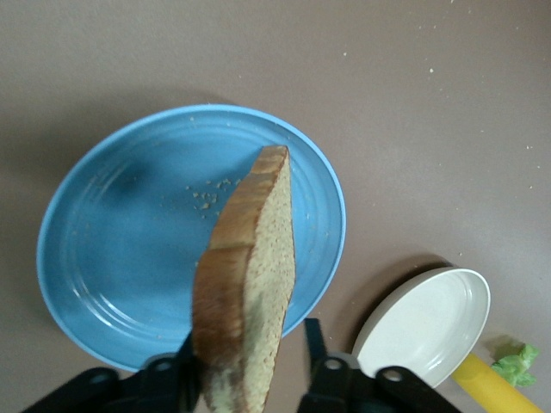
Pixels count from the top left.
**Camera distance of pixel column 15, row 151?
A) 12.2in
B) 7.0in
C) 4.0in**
B) 7.0in

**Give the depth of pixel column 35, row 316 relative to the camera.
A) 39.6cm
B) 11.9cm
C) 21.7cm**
C) 21.7cm

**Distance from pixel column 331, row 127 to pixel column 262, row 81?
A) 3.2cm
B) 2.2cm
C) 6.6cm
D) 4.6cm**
C) 6.6cm

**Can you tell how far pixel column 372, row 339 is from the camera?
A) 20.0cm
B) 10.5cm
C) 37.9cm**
C) 37.9cm

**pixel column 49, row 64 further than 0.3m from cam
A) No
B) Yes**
A) No

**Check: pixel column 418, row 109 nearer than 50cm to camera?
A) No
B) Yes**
B) Yes

